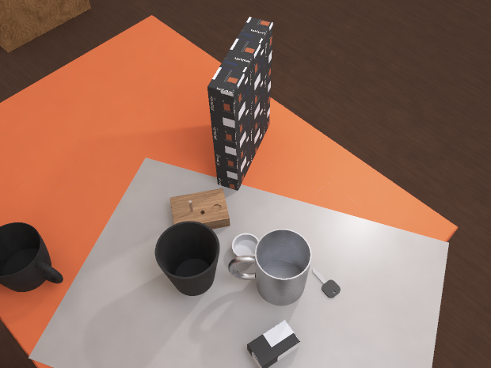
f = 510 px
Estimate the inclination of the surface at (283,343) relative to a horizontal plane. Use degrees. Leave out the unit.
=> 0
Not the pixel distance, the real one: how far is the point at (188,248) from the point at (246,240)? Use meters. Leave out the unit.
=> 0.093
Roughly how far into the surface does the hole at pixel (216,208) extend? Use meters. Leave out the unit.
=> 0.004
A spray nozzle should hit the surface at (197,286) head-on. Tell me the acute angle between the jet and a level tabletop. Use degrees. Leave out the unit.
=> 9
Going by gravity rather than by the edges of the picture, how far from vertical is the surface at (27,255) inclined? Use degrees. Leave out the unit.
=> 90
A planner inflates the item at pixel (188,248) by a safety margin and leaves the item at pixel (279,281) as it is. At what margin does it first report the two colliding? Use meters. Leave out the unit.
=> 0.015
